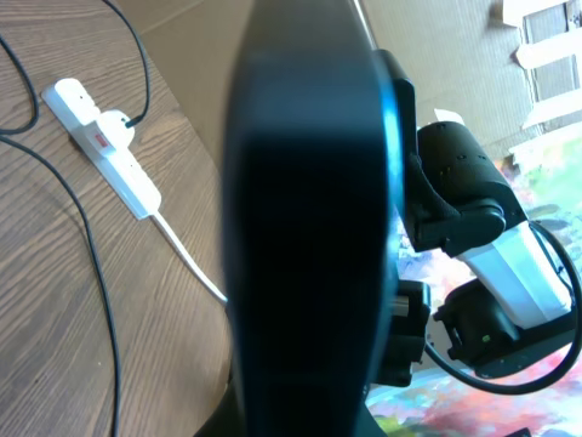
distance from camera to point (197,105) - 88.5 centimetres
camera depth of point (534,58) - 85.3 centimetres
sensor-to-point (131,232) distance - 54.6 centimetres
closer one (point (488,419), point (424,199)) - Point (424,199)
